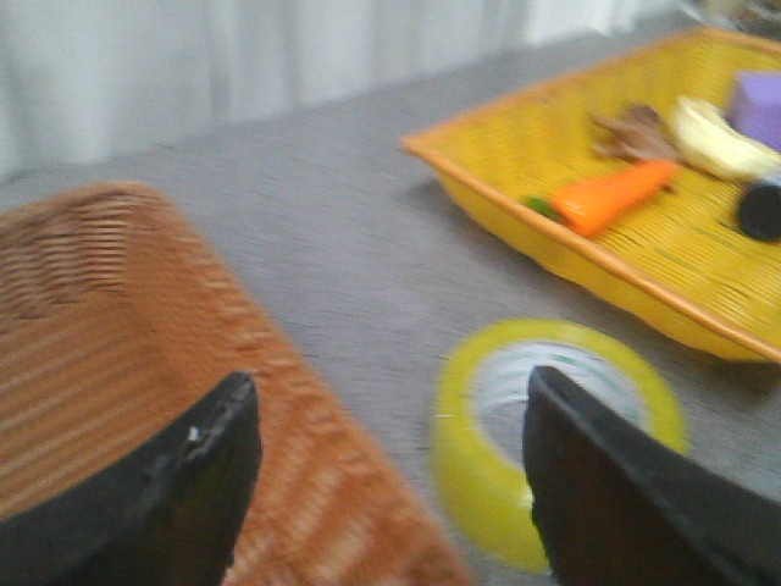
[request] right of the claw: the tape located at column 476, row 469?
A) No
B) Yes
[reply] B)
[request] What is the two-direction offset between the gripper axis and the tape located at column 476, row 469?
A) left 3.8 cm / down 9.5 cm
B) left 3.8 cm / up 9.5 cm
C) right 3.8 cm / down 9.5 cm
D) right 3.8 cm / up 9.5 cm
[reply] C)
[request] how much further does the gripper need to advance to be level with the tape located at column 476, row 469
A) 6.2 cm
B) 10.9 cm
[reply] B)
